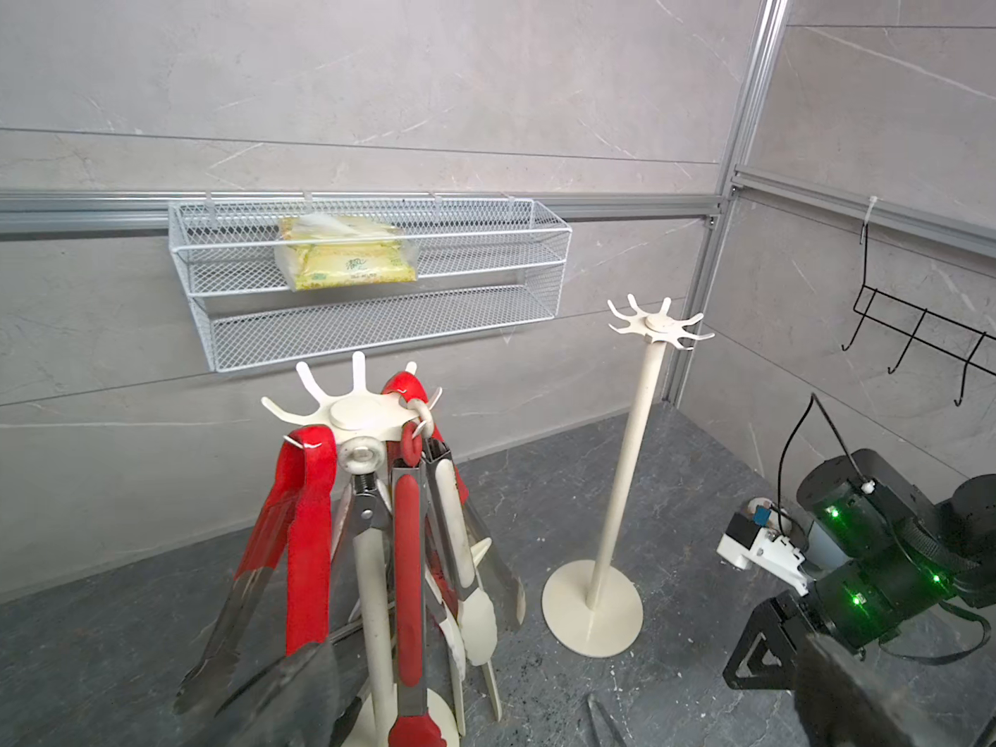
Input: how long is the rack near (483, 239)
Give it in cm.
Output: 43.0 cm.
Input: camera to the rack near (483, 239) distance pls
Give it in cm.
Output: 61.1 cm.
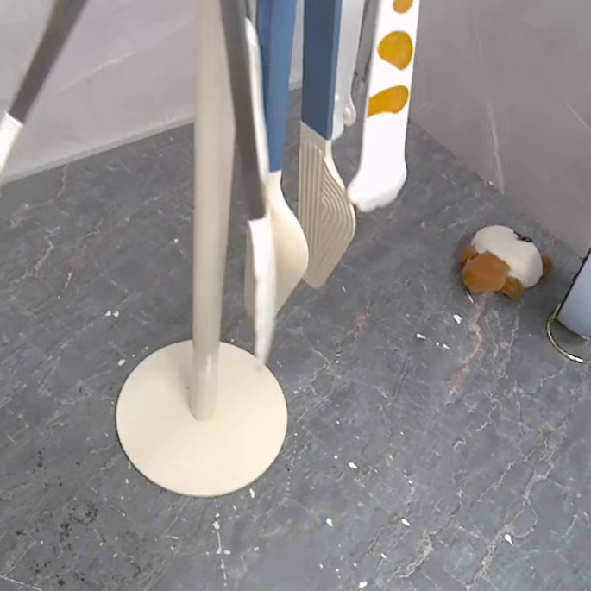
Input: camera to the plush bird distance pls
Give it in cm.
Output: 56.9 cm.
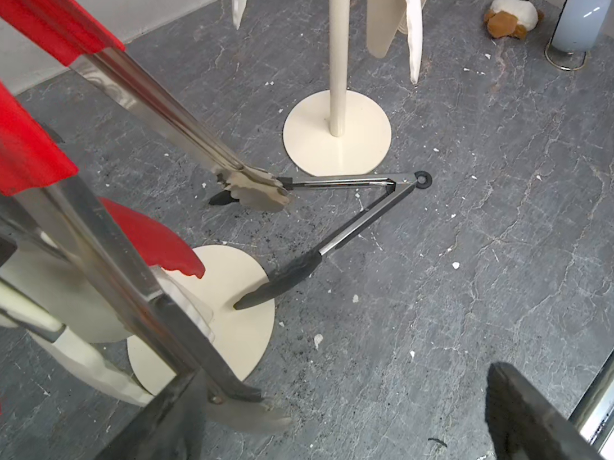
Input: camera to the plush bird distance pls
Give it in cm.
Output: 57.6 cm.
